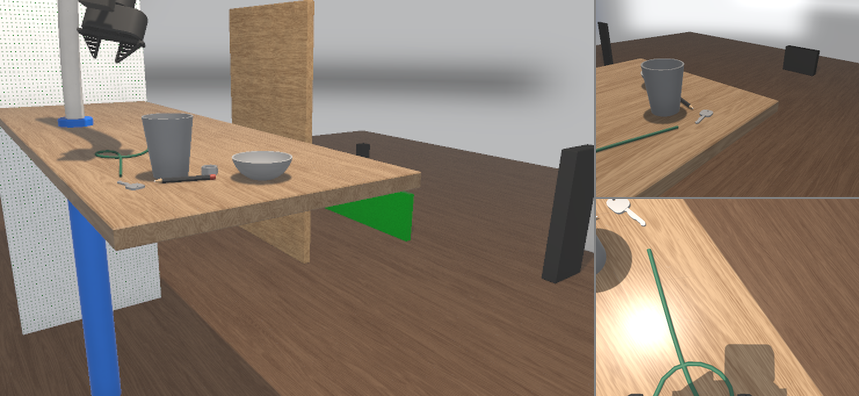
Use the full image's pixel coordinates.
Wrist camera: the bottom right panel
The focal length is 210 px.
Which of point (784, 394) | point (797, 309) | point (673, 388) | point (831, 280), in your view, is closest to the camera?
point (673, 388)

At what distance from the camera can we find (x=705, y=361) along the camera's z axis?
0.851ft

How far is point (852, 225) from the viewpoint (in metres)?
1.451

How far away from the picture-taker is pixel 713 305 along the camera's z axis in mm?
276

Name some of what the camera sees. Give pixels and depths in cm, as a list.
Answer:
- key (623, 207): 27.9 cm

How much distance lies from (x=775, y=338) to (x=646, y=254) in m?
0.206

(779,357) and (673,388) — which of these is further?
(779,357)

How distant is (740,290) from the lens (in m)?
0.287

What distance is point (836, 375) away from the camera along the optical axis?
47.44 inches

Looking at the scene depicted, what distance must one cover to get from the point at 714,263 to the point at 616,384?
191 mm

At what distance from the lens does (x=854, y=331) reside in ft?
4.213

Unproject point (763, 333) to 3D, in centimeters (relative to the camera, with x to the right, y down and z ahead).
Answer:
(4.9, 4.8, 28.0)

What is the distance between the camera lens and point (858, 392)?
120.6 cm

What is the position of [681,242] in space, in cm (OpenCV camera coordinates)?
(-6.3, -7.6, 28.7)

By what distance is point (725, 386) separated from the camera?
0.257 meters

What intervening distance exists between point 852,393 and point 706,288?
4.329 ft

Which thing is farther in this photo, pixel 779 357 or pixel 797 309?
pixel 797 309

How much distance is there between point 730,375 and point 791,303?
1064 mm
